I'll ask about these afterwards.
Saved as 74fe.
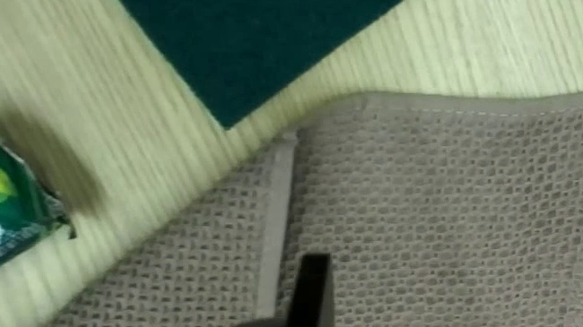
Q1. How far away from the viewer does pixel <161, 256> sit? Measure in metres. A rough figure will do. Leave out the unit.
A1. 0.24

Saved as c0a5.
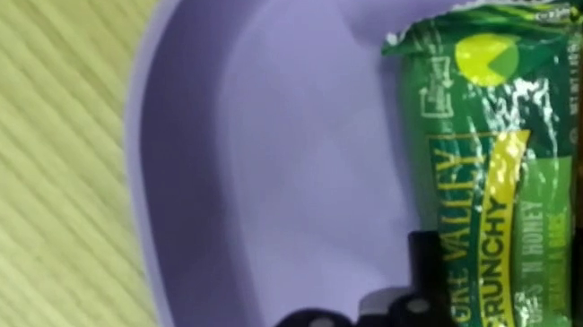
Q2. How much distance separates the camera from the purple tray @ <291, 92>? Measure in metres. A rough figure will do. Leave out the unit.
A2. 0.17

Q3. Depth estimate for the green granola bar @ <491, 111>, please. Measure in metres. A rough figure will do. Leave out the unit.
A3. 0.14

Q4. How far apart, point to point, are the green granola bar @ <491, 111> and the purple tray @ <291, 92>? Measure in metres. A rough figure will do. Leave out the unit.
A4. 0.05

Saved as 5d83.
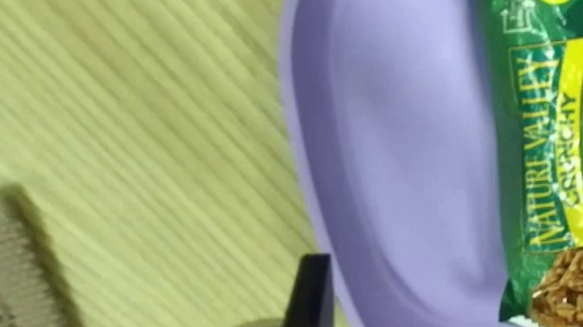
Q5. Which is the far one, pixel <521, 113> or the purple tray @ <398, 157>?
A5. purple tray @ <398, 157>

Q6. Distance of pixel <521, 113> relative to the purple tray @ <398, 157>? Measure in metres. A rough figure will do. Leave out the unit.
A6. 0.05

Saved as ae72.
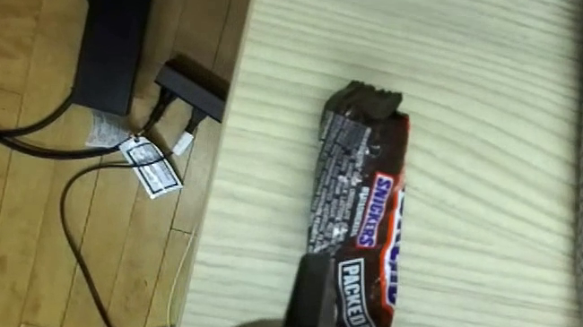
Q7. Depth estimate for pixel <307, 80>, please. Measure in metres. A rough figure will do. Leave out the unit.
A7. 0.24

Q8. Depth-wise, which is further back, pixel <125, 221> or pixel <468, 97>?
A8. pixel <125, 221>

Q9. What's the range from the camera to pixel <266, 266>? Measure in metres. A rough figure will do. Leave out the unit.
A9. 0.25

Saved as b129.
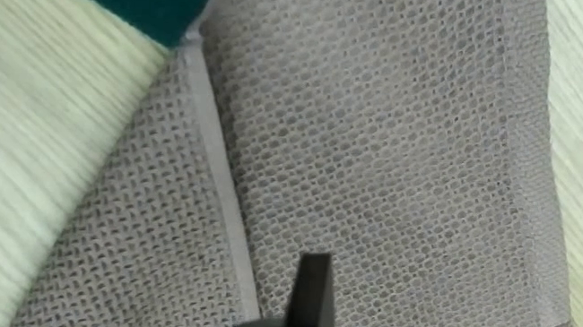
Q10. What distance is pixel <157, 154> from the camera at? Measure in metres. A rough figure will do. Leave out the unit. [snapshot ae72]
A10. 0.99

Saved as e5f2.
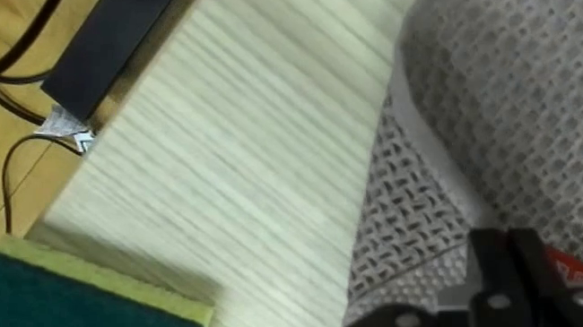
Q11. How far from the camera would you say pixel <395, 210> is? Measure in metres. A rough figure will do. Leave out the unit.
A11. 0.18

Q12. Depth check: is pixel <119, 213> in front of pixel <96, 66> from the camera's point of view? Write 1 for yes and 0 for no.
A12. 1

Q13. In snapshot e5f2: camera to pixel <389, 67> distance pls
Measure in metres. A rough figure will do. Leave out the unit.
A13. 0.18

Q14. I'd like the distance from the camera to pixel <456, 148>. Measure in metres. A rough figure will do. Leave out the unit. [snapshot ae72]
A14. 0.24

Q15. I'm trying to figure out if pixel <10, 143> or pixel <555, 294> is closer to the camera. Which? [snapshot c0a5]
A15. pixel <555, 294>

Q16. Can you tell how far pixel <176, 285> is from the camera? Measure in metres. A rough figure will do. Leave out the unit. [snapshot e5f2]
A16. 0.22

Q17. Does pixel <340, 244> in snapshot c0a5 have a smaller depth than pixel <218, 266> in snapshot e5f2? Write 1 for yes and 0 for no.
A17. 1

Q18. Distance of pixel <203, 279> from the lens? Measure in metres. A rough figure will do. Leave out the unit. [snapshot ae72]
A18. 0.25

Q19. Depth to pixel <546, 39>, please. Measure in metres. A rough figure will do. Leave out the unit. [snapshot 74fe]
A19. 0.25

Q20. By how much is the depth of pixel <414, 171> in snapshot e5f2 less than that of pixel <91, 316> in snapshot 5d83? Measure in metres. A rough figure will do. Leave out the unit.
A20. 0.06

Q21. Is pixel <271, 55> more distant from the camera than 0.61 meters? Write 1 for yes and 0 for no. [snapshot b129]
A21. 0

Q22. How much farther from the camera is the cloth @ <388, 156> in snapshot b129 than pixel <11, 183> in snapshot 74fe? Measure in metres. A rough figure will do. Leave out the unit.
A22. 0.05

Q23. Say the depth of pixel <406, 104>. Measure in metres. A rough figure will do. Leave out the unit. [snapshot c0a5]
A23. 0.15

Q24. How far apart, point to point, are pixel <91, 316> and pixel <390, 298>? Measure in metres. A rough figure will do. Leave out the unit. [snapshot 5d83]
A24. 0.10

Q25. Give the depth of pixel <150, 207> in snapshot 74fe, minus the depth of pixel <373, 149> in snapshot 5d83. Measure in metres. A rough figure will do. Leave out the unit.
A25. 0.04

